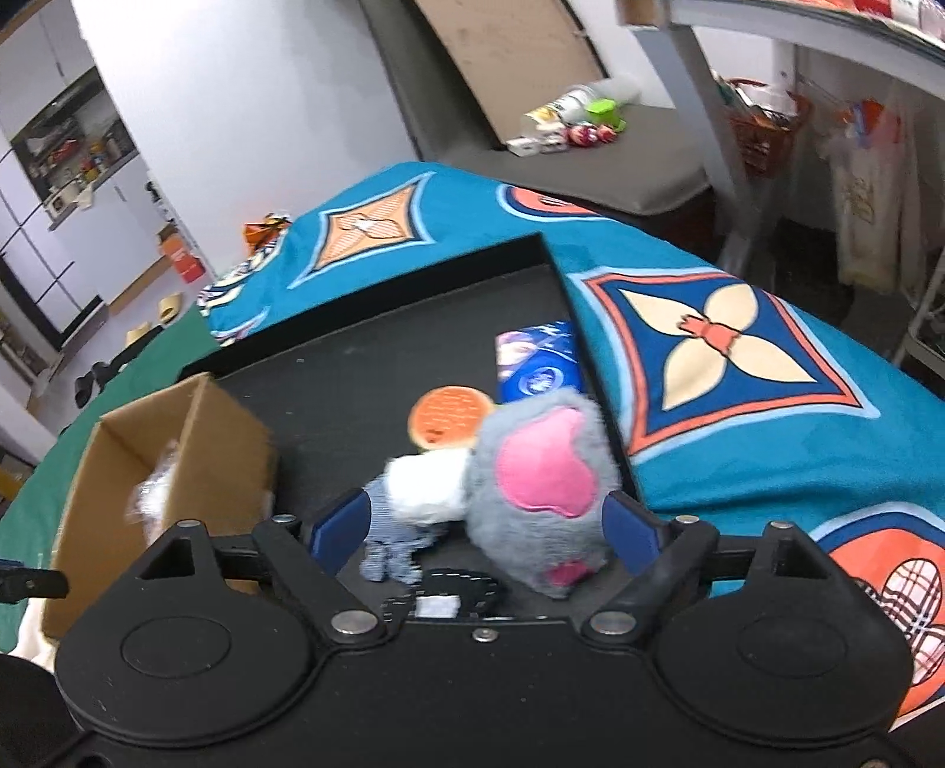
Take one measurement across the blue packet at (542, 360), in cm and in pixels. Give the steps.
Physical size ≈ 5.3 cm
Edge pixels: (496, 365), (576, 357)
Size in the image = sqrt((576 - 496)^2 + (365 - 357)^2) = 80 px
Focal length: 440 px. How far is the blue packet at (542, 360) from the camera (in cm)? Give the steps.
Depth = focal length * physical size / size in the image = 440 * 5.3 / 80 = 29.1 cm
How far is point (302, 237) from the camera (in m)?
0.578
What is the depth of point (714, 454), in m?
0.239
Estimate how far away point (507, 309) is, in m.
0.353
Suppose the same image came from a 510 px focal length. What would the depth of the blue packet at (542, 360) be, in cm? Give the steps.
Depth = focal length * physical size / size in the image = 510 * 5.3 / 80 = 33.8 cm
